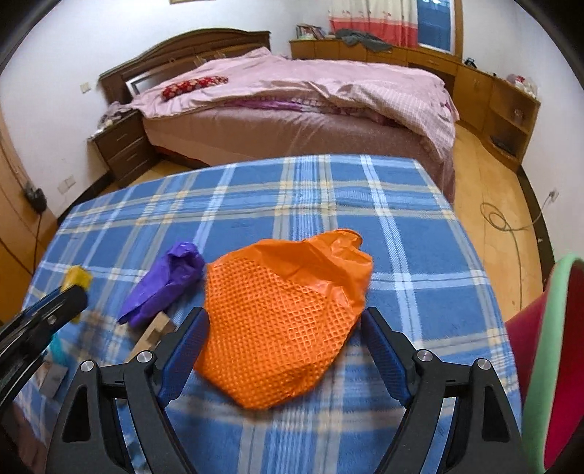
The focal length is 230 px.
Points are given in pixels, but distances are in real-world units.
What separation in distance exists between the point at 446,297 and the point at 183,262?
0.175 metres

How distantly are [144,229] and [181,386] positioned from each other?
0.581 ft

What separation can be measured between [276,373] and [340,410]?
0.041m

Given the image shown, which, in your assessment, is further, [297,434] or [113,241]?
[113,241]

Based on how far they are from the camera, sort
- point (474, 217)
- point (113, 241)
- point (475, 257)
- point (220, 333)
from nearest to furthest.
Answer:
point (220, 333) < point (475, 257) < point (113, 241) < point (474, 217)

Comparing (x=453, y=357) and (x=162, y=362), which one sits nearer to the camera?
(x=162, y=362)

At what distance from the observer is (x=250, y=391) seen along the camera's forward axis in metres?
0.087

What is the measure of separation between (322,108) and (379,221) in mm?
615

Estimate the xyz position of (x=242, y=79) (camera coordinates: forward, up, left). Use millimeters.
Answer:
(1084, 1053, 275)

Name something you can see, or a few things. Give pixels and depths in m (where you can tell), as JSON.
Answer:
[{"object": "red bin", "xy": [562, 365]}, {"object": "orange bag", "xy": [281, 321], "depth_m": 0.106}]

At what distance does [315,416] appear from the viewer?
90 mm

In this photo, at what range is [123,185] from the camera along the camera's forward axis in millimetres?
1364

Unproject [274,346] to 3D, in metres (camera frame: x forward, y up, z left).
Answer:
(0.098, -0.045, 0.006)

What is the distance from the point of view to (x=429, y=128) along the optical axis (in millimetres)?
442

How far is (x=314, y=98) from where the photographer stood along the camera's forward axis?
61.2 cm

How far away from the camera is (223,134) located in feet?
2.876

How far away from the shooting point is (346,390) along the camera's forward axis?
3.84 inches

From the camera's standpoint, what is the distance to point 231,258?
0.430ft
